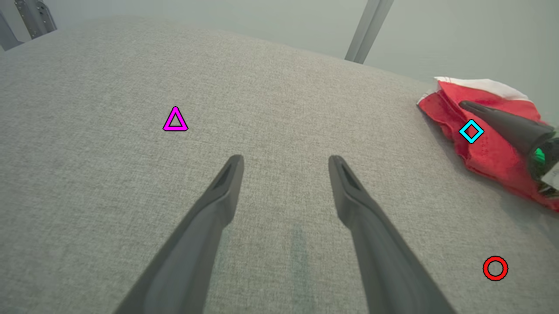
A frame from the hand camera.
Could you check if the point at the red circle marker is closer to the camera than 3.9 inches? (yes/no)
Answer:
no
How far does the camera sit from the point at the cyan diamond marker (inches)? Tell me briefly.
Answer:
It's 7.9 inches away.
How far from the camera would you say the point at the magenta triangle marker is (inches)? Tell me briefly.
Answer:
Approximately 7.1 inches.
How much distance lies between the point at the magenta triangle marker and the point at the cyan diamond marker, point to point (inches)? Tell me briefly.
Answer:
That's roughly 10.9 inches.
